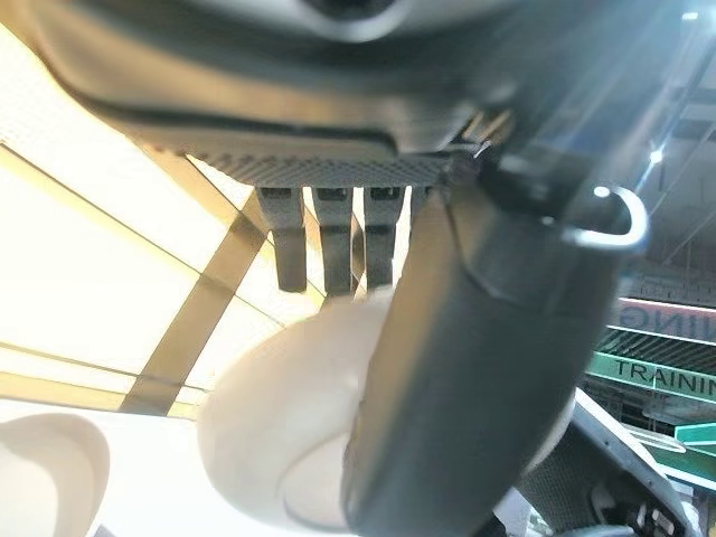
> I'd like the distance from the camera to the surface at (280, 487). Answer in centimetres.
11.1 cm.
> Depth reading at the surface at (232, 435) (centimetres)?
11.1 cm.
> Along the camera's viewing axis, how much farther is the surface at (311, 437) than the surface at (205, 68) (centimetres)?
5.5 cm.
